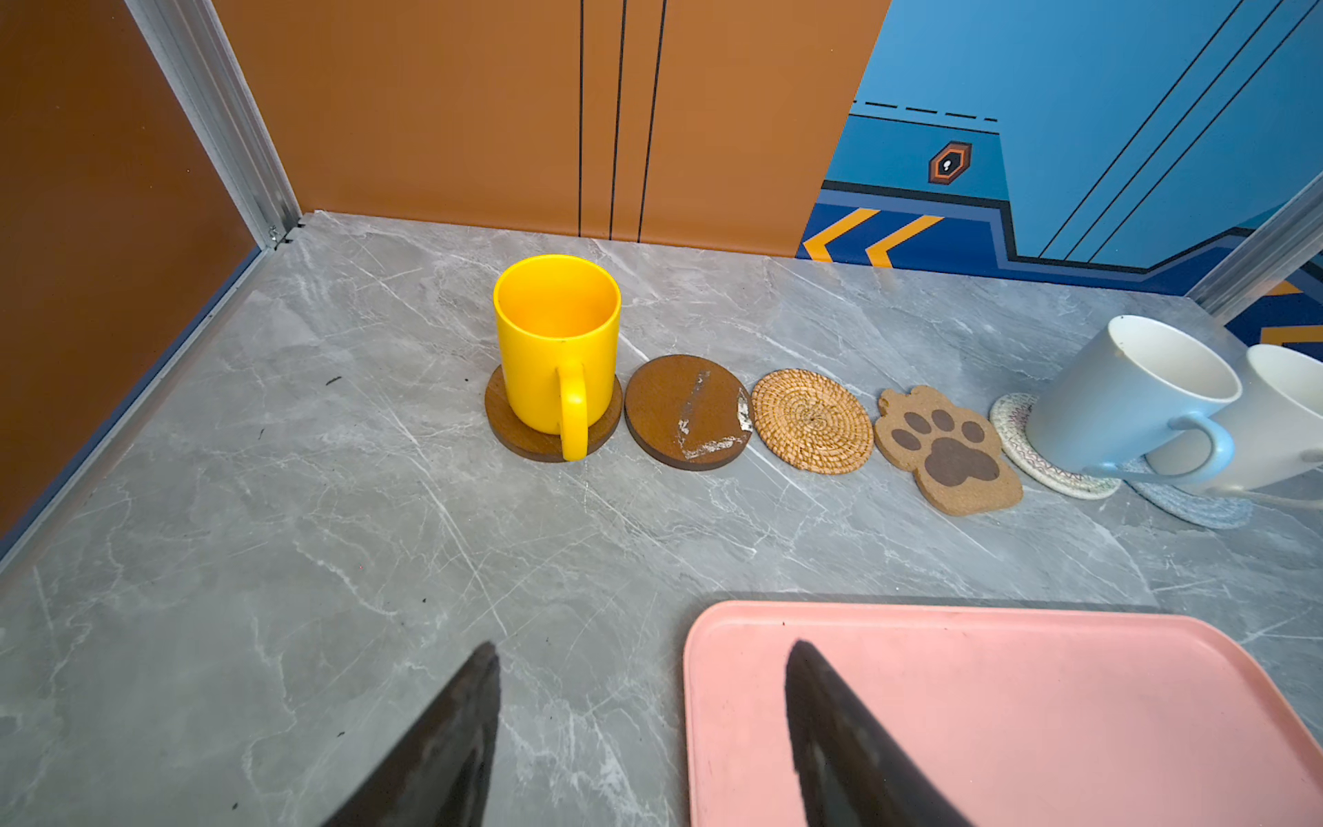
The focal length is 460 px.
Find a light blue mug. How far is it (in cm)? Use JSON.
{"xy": [1146, 383], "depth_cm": 32.0}
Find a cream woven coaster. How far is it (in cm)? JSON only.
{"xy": [810, 420], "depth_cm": 39.8}
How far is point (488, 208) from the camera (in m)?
0.544
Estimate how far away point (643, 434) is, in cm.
36.0
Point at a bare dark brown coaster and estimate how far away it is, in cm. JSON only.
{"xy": [686, 400], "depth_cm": 38.7}
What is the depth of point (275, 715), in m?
0.239
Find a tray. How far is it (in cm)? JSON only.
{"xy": [1058, 716], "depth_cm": 27.8}
